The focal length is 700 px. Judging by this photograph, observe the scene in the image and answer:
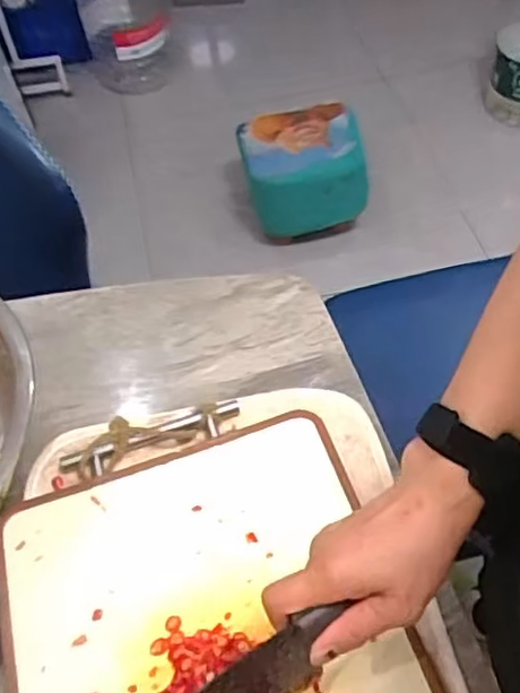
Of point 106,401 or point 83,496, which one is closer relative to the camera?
point 83,496

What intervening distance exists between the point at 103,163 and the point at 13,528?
143.4cm

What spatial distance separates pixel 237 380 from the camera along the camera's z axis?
62.2cm

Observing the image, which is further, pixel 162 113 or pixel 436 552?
pixel 162 113

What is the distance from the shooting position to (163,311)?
2.208ft

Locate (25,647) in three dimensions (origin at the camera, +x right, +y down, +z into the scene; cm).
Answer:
(-15.7, 20.2, 49.1)

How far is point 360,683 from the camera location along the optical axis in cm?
45.5

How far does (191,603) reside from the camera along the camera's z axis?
0.495 meters

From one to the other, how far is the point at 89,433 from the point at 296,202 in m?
0.970

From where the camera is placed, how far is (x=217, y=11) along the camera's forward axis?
1.970 m

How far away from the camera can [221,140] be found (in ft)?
6.004

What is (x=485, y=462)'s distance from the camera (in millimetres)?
374

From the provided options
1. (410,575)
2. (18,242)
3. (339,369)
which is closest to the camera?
(410,575)

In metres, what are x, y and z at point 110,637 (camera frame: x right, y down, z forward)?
(-0.100, 0.195, 0.487)

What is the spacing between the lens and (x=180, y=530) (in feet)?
1.733

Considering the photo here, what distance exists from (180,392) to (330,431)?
13.8cm

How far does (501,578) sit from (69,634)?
288 millimetres

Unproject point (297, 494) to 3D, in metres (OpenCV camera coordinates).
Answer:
(0.029, 0.112, 0.534)

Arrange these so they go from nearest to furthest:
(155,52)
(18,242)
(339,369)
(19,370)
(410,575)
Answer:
(410,575), (19,370), (339,369), (18,242), (155,52)

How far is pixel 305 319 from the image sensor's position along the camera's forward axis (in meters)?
0.658

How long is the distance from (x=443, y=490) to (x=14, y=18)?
5.811ft

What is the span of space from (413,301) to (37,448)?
596mm

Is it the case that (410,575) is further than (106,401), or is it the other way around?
(106,401)
